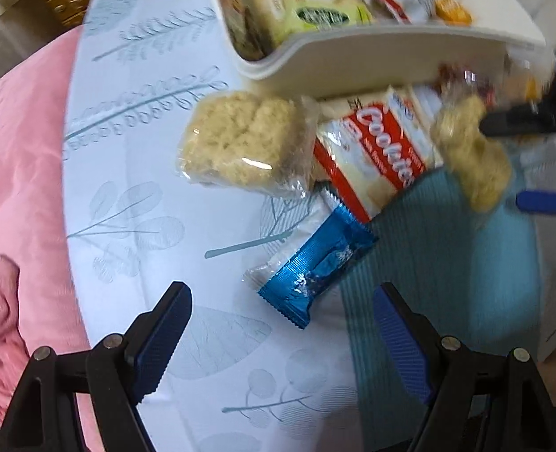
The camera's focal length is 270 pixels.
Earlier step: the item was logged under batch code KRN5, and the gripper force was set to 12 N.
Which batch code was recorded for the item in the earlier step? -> The batch code recorded in the earlier step was KRN5.
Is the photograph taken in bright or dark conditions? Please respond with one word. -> Bright
Please report the distance between the lens and the spot at [420, 388]. Use a full sentence. -> The spot at [420, 388] lies at roughly 63 mm from the camera.
The spot at [429, 342] and the blue foil bar at [316, 264]: which one is nearer to the camera? Use a full sentence. -> In the depth comparison of the spot at [429, 342] and the blue foil bar at [316, 264], the closer one is the spot at [429, 342].
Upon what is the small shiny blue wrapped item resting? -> The small shiny blue wrapped item is resting on a pale tablecloth with a leaf pattern.
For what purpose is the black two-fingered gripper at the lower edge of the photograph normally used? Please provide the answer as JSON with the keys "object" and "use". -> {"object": "black two-fingered gripper", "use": "grasping and holding objects"}
Checking: how far is the tablecloth at [138, 161] from my camera right now? Use a full sentence. -> By my estimate, the tablecloth at [138, 161] is 188 mm from the camera.
